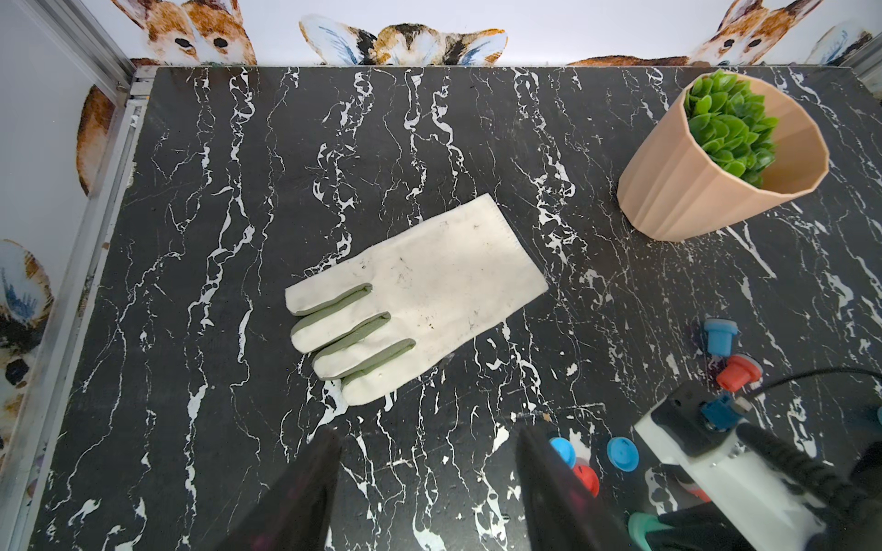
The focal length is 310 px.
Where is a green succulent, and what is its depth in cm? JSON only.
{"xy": [730, 125], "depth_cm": 27.7}
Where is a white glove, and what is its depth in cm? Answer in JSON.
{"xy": [433, 285], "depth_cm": 32.7}
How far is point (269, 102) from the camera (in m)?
0.405
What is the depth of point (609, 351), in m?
0.326
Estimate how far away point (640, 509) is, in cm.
27.9
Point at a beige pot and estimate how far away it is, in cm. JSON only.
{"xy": [681, 198], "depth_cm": 30.3}
